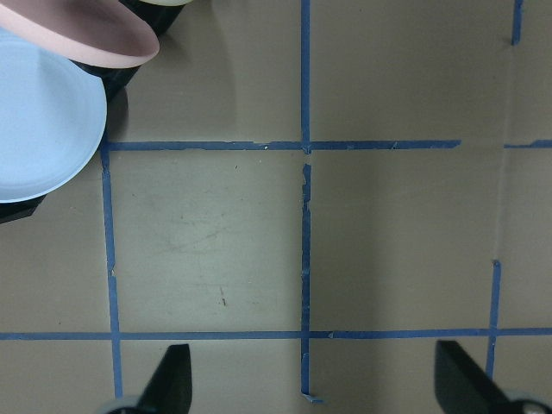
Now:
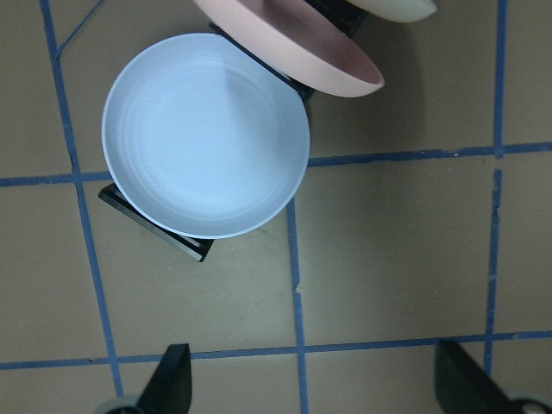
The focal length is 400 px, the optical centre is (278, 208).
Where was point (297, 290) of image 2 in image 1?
[113, 273]
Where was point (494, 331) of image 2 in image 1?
[310, 328]
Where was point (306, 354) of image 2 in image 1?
[121, 342]
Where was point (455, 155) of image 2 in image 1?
[265, 148]
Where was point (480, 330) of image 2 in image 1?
[296, 327]
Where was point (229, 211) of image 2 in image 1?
[27, 181]
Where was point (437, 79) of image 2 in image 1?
[245, 75]
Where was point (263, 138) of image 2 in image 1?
[72, 116]
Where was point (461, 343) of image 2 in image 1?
[278, 340]
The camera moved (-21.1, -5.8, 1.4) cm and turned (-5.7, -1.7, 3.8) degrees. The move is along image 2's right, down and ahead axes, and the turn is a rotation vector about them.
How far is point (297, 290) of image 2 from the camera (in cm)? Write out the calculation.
Same point in image 1: (113, 273)
Lens distortion: small
Without the rotation = (113, 273) rotated by (5.7, 1.7, -3.8) degrees = (132, 242)
Parallax in x = 132 − 297 = -165 px
Pixels from centre = 132 − 278 = -146 px
Depth = (focal length × move right − pixels from centre × move ahead) ÷ parallax = (400 × (-21.1) − (-146) × 1.4) ÷ (-165) = (-8440 − (-204.4)) ÷ (-165) = -8235.6 ÷ (-165) = 49.9 cm
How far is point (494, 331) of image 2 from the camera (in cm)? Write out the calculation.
Same point in image 1: (310, 328)
Lens distortion: small
Without the rotation = (310, 328) rotated by (5.7, 1.7, -3.8) degrees = (327, 283)
Parallax in x = 327 − 494 = -167 px
Pixels from centre = 327 − 278 = 49 px
Depth = (focal length × move right − pixels from centre × move ahead) ÷ parallax = (400 × (-21.1) − 49 × 1.4) ÷ (-167) = (-8440 − 68.6) ÷ (-167) = -8508.6 ÷ (-167) = 50.9 cm
